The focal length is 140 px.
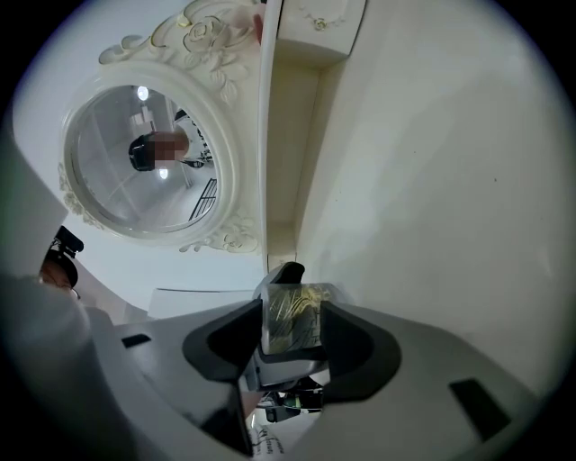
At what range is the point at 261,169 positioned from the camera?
160mm

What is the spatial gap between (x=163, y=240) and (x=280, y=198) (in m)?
0.454

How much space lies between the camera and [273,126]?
191mm

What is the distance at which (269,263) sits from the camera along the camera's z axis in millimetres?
369

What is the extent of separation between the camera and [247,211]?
1.161 feet

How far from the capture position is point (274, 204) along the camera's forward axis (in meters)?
0.325

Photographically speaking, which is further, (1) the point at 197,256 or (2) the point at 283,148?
(1) the point at 197,256

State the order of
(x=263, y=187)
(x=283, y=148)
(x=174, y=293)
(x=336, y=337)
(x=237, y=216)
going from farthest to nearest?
(x=174, y=293), (x=237, y=216), (x=283, y=148), (x=263, y=187), (x=336, y=337)

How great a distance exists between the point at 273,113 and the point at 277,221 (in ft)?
0.831

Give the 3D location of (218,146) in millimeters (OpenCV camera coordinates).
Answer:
(-133, -159, 211)

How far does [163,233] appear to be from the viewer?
15.38 inches

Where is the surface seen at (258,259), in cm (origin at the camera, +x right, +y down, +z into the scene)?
(-13.1, 11.7, 56.1)

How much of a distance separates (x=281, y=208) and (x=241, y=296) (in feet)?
3.149

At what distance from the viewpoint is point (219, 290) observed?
3.146 ft

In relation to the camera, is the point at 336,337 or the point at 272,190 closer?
the point at 336,337

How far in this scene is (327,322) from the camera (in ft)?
0.258

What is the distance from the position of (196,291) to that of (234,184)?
43.51 inches
